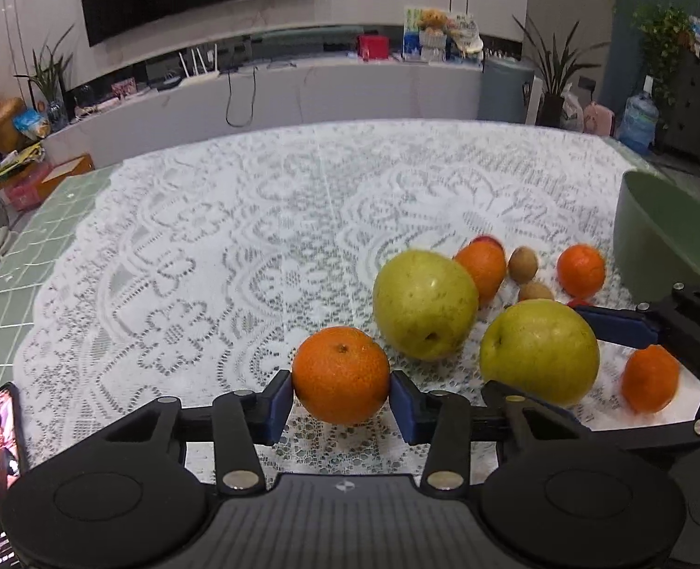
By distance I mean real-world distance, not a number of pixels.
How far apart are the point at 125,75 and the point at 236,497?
219.0cm

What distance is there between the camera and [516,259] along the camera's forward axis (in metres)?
0.248

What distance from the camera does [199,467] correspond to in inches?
6.25

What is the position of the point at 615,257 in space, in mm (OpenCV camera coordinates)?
(243, -27, 250)

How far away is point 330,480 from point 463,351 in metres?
0.174

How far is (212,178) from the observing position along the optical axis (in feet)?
1.274

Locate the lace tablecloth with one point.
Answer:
(248,227)

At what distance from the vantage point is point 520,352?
14.6 cm

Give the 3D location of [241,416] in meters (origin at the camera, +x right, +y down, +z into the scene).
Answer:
(-0.030, 0.036, 0.088)

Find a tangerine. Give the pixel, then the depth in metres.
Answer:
[341,375], 0.132 metres

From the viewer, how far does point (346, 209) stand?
32.7 cm

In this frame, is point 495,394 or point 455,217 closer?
point 495,394

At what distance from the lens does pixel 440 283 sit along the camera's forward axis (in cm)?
18.0

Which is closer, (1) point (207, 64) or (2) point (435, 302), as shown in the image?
(2) point (435, 302)

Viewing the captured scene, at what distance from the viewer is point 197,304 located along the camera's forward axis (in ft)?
0.809

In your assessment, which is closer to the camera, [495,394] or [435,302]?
[495,394]

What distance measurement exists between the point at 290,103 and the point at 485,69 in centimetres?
95.7

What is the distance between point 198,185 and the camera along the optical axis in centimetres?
37.7

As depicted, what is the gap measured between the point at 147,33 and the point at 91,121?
544 mm
